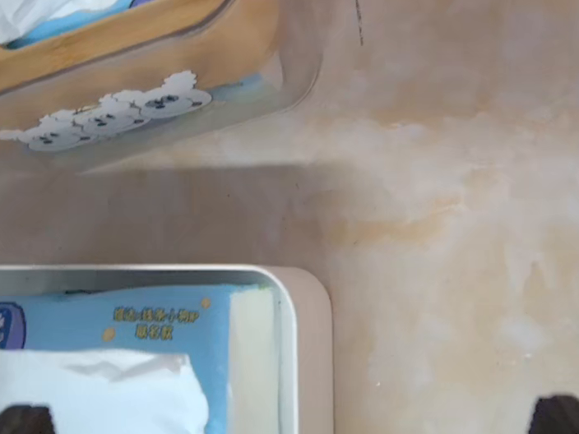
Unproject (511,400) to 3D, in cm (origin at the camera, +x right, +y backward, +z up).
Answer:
(9.0, -23.7, -6.7)

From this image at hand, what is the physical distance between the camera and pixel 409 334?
250 millimetres

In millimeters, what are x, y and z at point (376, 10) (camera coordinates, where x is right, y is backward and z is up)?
(44, -266, 97)

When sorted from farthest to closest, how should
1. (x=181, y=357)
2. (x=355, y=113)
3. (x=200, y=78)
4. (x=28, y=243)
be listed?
(x=28, y=243), (x=355, y=113), (x=200, y=78), (x=181, y=357)

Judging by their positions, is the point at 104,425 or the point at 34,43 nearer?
the point at 104,425

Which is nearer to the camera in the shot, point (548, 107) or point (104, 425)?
point (104, 425)

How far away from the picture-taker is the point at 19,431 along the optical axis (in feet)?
0.312

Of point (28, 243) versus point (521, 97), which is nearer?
point (521, 97)

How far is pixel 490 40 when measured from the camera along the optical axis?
0.249m

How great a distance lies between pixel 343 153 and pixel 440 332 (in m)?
0.085

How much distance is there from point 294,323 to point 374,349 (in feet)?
0.204

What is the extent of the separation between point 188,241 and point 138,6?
11.1cm

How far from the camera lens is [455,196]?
0.816 ft

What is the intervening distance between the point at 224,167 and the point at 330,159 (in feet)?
0.181

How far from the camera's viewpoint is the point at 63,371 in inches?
7.91

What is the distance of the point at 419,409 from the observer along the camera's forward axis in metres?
0.247

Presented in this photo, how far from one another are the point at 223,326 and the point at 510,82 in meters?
0.159

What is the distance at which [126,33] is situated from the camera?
0.763 feet

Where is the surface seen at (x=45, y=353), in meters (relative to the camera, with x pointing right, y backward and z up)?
(-0.087, -0.204, -0.044)

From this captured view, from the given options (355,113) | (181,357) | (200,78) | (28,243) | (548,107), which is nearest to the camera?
(181,357)

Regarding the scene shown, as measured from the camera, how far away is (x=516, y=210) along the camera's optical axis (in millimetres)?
241

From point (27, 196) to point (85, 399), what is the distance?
156mm

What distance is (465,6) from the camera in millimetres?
253
